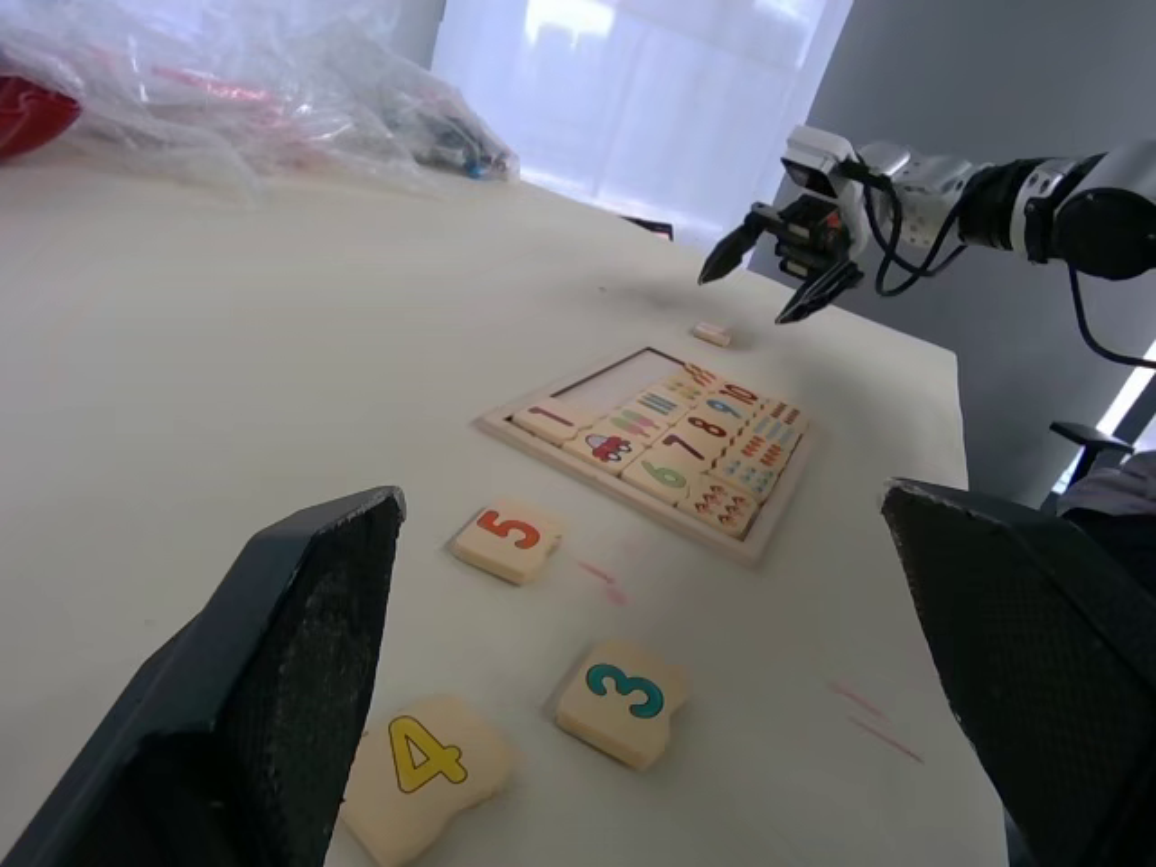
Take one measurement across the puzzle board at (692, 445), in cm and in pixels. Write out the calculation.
Real span ≈ 12.5 cm
Endpoints: (563, 381), (791, 495)
Apparent span = sqrt((791 - 563)^2 + (495 - 381)^2) = 255 px
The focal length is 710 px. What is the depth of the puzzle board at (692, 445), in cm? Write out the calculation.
Distance from the camera = focal length * real span / apparent span = 710 * 12.5 / 255 = 34.8 cm
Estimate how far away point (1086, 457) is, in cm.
115.0
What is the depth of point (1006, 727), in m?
0.073
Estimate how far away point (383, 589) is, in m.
0.097
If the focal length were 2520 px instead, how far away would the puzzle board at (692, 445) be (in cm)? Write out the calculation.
Distance from the camera = focal length * real span / apparent span = 2520 * 12.5 / 255 = 123.5 cm
